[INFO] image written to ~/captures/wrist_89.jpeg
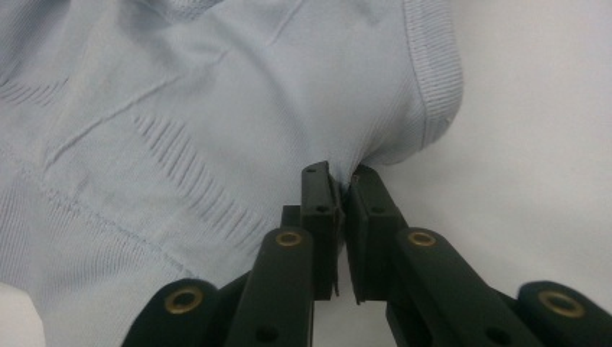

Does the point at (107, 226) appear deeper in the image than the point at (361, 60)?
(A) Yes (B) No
A
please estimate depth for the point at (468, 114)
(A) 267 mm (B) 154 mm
B
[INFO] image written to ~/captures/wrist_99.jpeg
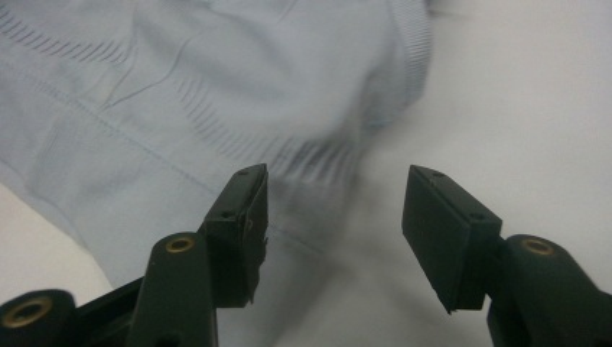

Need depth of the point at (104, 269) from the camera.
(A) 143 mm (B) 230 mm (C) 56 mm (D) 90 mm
A
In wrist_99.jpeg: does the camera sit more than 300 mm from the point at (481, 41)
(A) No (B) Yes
A
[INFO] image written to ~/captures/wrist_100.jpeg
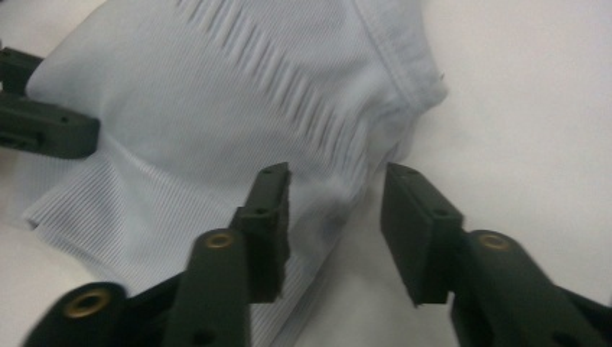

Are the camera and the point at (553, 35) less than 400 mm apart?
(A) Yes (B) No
A
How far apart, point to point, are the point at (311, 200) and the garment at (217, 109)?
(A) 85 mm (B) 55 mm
B
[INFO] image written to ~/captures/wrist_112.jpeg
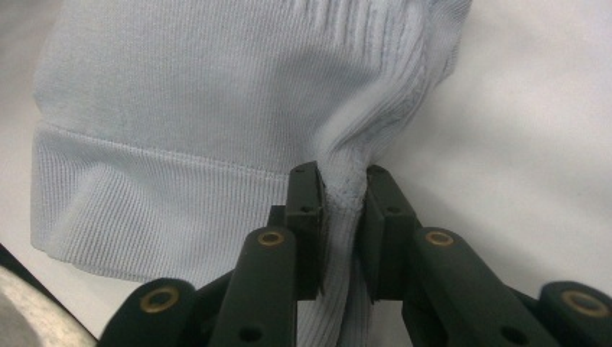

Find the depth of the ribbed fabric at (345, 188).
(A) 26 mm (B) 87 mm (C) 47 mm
B
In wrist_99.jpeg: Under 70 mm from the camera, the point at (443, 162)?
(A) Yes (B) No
B
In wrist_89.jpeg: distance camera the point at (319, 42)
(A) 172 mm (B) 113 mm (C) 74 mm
B
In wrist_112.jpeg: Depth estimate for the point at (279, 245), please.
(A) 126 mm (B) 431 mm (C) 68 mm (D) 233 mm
C
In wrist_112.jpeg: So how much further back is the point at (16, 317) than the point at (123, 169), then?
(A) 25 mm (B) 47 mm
A
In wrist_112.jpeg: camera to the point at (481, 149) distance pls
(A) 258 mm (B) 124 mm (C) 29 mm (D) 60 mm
B
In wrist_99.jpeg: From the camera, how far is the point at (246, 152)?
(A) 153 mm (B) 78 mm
A
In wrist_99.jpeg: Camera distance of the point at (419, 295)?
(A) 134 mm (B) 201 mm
A
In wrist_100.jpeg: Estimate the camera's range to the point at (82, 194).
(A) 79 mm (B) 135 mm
B
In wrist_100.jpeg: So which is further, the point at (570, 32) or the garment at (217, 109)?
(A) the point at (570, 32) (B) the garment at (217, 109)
A
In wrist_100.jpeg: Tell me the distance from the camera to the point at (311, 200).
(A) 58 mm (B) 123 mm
B
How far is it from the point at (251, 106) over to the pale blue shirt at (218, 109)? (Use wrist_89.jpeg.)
16 mm
